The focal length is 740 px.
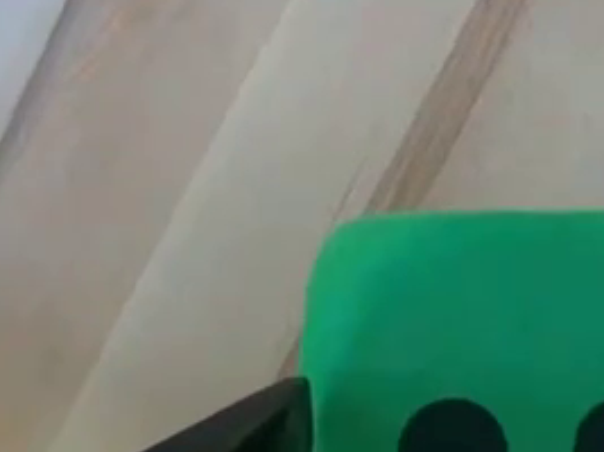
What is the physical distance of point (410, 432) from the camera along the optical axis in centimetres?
10.5

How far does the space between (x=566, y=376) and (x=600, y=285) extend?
0.047 feet

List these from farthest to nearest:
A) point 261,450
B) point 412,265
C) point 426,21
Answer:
1. point 426,21
2. point 412,265
3. point 261,450

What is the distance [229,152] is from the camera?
20.2cm

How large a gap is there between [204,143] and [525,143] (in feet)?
0.28

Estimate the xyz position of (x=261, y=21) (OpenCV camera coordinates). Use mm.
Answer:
(-9, -53, 203)

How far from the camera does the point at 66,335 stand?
0.21m

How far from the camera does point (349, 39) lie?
0.20m

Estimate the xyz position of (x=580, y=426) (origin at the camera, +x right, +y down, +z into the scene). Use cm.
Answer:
(4.0, 2.9, 10.0)

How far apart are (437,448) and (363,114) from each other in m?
0.11

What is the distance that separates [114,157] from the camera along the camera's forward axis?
209mm

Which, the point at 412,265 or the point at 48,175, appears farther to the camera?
the point at 48,175

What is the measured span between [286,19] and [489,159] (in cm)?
6.5

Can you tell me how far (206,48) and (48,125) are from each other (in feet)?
0.15

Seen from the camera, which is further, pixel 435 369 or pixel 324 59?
pixel 324 59

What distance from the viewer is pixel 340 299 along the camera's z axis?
111 mm

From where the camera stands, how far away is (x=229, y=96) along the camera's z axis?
0.20 meters

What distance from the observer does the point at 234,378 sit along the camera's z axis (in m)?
0.20

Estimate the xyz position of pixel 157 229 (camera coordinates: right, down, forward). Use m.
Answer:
(-0.036, 0.001, 0.205)

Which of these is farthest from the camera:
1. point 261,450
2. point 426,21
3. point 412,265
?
point 426,21

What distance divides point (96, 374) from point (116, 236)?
1.43 inches

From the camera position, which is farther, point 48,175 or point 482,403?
point 48,175

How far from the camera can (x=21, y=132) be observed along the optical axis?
0.21 metres
